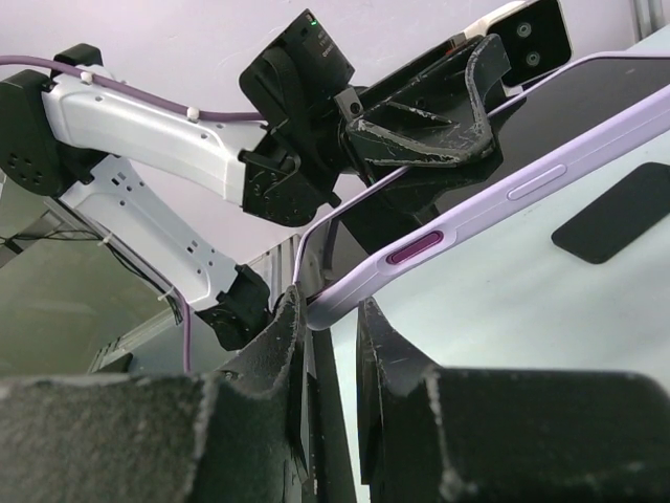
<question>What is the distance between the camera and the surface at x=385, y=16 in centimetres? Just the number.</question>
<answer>65.5</answer>
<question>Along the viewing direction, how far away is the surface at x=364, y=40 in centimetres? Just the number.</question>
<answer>67.0</answer>
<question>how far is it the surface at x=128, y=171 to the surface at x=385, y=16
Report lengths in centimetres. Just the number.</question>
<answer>47.6</answer>
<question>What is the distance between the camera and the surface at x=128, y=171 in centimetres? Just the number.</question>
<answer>43.1</answer>
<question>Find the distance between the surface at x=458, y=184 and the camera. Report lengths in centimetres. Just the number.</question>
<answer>15.6</answer>
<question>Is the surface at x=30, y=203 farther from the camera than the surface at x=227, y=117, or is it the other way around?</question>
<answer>surface at x=30, y=203</answer>
